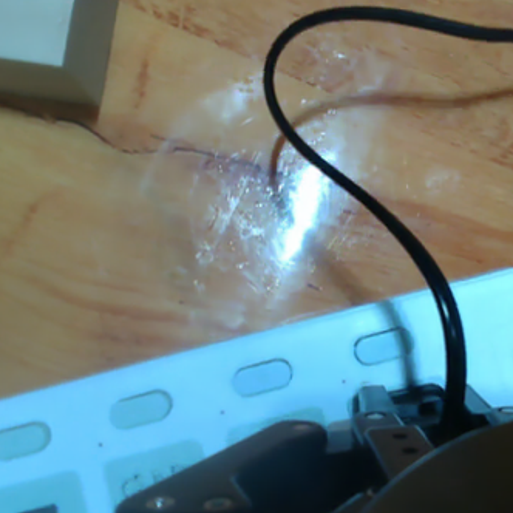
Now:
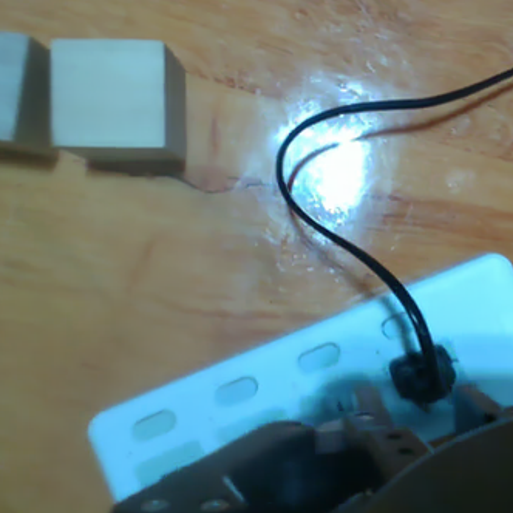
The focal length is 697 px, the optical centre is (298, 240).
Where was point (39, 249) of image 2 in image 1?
out of view
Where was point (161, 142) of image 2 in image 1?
[59, 60]
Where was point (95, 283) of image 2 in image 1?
out of view
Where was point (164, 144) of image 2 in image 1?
[62, 63]
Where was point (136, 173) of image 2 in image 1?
[35, 114]
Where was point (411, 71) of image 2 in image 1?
[400, 41]
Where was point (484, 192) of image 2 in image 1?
[469, 200]
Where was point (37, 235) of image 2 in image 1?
out of view
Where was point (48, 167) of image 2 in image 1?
out of view
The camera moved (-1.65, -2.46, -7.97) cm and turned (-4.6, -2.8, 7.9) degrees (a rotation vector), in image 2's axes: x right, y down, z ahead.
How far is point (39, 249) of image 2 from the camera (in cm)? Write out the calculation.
Same point in image 1: out of view, so can't triangulate
Depth ≈ 36.7 cm
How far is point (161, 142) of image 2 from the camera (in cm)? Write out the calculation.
Same point in image 1: (59, 60)
Lens distortion: small
With the camera's turn undone = (59, 60) rotated by (4.6, 2.8, -7.9) degrees = (65, 35)
Parallax in y = 35 - 142 = -107 px
Pixels from centre = 35 - 240 = -205 px
Depth = (focal length * move down - pixels from centre * move ahead) / parallax = (697 * (-2.46) - (-205) * (-7.97)) / (-107) = (-1714.62 - 1633.85) / (-107) = -3348.47 / (-107) = 31.3 cm
